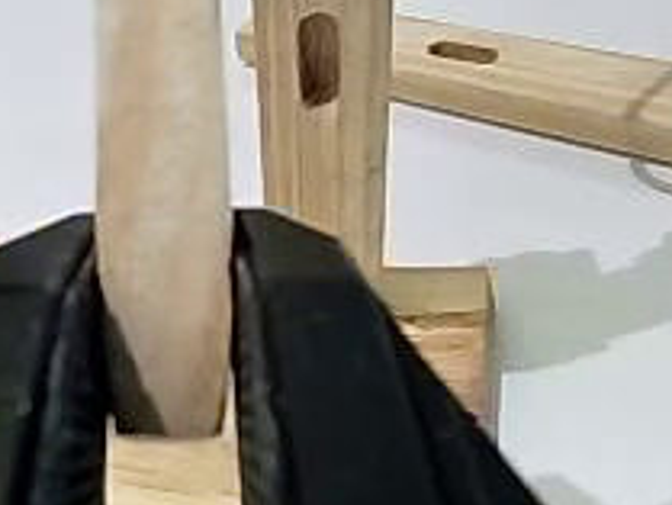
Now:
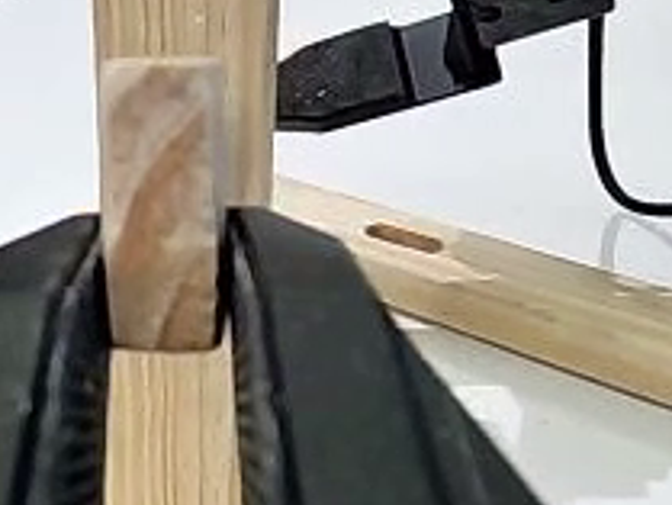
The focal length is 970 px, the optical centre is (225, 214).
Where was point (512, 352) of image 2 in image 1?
[558, 139]
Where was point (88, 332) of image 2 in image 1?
on the gripper
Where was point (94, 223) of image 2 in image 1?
on the gripper
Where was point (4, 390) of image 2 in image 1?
on the gripper
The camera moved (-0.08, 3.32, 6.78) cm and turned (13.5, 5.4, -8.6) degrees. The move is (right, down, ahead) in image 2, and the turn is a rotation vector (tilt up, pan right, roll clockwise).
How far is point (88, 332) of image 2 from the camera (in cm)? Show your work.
In image 1: it moves with the camera, so can't triangulate
Depth ≈ 8.4 cm
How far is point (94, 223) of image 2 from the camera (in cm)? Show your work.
In image 1: it moves with the camera, so can't triangulate
Depth ≈ 9.7 cm
